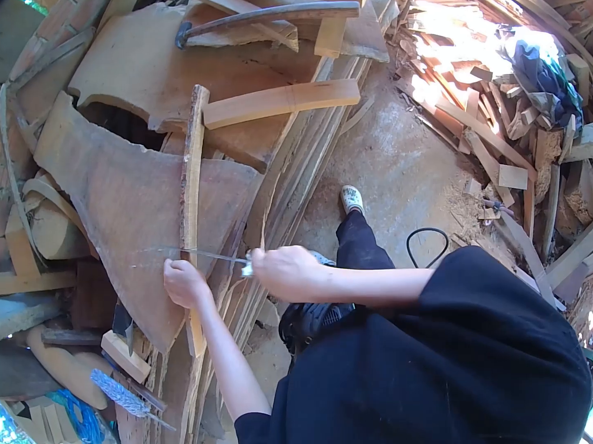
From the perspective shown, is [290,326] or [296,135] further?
[296,135]

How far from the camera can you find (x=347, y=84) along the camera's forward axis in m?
0.41

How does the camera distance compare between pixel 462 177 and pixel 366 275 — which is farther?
pixel 462 177

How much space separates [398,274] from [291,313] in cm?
19.2

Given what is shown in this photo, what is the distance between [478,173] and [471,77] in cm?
59.5

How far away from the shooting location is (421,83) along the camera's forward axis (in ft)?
4.05

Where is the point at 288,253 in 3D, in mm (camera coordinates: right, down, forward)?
(-10, 40, 317)

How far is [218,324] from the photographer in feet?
1.18

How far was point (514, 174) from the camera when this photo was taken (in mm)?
1051

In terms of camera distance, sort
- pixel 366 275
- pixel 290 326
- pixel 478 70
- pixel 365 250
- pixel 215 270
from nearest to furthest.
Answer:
pixel 366 275 → pixel 290 326 → pixel 215 270 → pixel 365 250 → pixel 478 70

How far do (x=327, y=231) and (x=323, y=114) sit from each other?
2.143 feet

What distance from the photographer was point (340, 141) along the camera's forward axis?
4.188 feet

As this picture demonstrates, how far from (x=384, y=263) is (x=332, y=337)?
1.168 ft

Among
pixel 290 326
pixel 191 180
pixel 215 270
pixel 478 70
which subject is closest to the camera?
pixel 290 326

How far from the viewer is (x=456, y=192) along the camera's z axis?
48.76 inches

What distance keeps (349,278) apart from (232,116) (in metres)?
0.34

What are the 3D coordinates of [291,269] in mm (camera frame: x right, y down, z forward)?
(-6, 56, 290)

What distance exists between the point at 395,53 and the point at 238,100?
1.47m

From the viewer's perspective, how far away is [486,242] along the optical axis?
1220mm

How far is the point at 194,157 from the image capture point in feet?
1.38

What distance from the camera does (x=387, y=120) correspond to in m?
1.28

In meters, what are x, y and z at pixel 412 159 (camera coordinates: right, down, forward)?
(0.638, -0.357, 1.270)

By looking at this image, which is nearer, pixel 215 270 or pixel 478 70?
pixel 215 270
